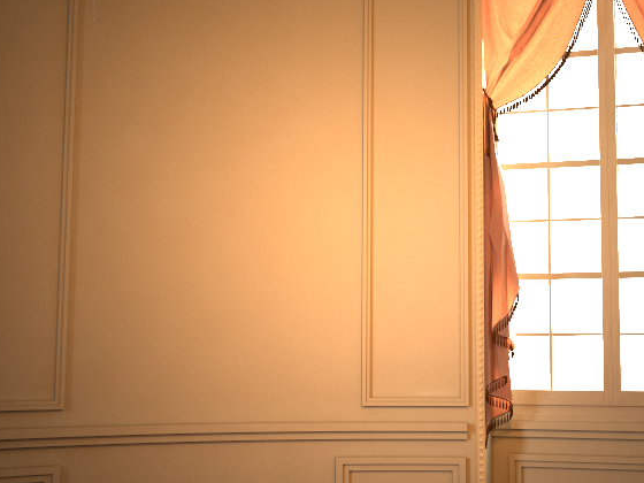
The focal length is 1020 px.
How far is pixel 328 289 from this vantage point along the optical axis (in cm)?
543

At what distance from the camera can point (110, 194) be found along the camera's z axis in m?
5.19

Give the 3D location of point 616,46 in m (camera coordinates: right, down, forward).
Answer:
(1.63, -1.08, 5.58)

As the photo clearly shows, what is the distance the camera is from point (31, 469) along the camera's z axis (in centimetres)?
485

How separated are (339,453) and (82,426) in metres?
1.32

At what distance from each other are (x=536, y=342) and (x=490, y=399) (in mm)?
470

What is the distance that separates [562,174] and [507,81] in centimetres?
60

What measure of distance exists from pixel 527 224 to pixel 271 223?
1422mm

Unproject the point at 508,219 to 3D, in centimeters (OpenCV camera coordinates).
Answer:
(99, -12, 535)

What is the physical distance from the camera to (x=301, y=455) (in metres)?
5.32

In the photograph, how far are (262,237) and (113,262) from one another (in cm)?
78

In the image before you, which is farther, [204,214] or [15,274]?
[204,214]

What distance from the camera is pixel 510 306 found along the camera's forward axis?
524 cm

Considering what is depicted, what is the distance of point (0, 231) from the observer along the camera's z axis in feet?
16.1

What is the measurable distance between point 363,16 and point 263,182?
108 centimetres

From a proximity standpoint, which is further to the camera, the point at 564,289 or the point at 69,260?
the point at 564,289

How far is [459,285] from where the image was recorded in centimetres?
543

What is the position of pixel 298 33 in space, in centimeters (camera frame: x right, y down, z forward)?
(-13, -113, 557)

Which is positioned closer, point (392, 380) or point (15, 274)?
point (15, 274)

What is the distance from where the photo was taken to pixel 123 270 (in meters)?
5.17

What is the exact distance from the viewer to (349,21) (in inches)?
221
